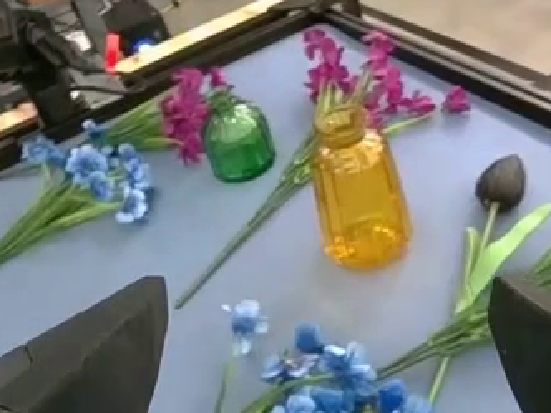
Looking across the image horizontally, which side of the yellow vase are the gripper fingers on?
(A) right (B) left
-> B
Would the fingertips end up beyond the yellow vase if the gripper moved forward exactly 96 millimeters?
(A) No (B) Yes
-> A
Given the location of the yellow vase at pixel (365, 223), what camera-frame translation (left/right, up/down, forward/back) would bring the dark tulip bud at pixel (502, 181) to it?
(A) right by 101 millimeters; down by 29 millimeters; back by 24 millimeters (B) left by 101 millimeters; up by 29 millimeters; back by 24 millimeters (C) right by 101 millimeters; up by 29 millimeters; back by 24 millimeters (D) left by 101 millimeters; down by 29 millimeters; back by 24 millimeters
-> D
